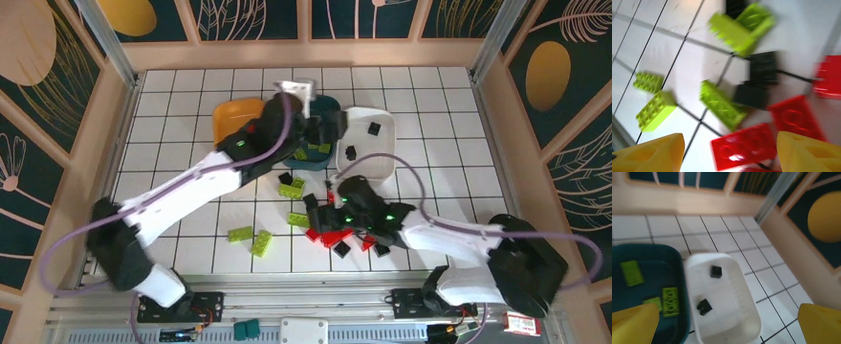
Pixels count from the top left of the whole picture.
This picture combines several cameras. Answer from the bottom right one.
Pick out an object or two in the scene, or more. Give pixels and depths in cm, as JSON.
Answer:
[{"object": "white tub", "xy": [746, 315], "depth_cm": 38.7}, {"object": "dark teal tub", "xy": [683, 314], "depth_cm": 30.6}]

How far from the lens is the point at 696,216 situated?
1.884 ft

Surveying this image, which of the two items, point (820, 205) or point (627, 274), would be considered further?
point (820, 205)

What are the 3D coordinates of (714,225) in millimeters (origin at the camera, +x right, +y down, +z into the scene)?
(-45, -137, 585)

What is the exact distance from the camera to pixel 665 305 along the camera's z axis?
0.322 meters

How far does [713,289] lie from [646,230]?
0.279 metres

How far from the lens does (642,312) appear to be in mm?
77

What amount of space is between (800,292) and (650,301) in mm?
517

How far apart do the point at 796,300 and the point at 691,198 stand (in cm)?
53.7

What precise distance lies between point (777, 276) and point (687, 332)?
404 millimetres

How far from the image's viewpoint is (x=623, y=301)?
0.309 metres

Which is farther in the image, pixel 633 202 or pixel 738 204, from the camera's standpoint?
pixel 738 204

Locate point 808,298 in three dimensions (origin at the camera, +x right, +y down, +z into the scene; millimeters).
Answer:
(325, 154, 549)

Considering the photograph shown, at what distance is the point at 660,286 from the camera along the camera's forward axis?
0.358 m

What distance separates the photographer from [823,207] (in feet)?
1.753

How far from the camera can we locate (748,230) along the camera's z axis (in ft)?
2.164

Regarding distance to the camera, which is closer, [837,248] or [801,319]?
[801,319]

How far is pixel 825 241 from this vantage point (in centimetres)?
54.5
